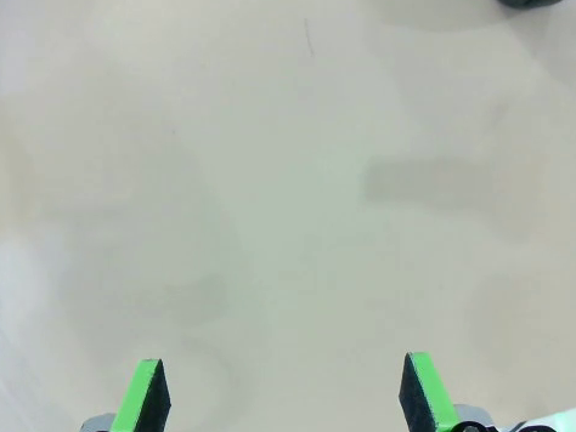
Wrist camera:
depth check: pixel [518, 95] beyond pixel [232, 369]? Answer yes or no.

No

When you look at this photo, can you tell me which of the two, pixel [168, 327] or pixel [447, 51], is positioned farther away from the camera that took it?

pixel [168, 327]

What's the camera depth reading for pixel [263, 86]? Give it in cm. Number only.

32.0

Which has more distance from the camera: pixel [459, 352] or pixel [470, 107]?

pixel [459, 352]

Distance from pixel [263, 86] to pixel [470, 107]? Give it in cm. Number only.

15.1

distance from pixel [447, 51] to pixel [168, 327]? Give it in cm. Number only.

34.7

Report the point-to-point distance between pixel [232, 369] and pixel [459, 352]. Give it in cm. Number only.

21.1

